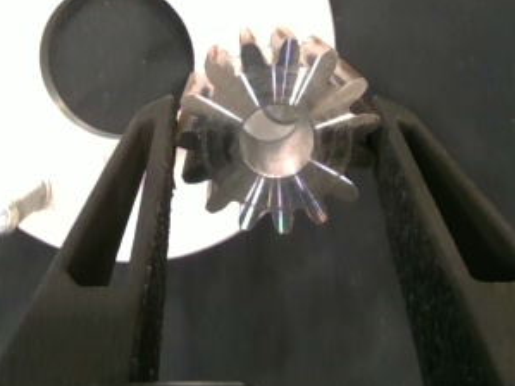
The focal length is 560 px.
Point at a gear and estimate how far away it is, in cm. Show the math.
Location: (271, 124)
Opposite edges: (244, 229), (300, 44)
Size in the image = √((300 − 244)² + (229 − 44)²) = 193 px
Actual size ≈ 4.0 cm
Depth = focal length × actual size ÷ size in the image = 560 × 4.0 ÷ 193 = 11.6 cm
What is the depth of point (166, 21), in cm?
18.2
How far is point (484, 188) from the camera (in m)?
0.19
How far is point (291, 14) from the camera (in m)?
0.17
